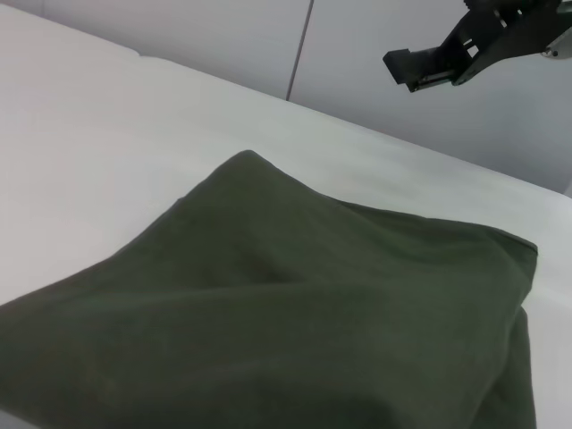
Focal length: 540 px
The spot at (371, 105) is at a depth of 74.5 centimeters.
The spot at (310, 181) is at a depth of 50.8 centimeters.
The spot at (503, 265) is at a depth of 42.7 centimeters.
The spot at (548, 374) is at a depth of 33.8 centimeters.
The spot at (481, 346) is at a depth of 33.4 centimeters.
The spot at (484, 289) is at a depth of 39.0 centimeters.
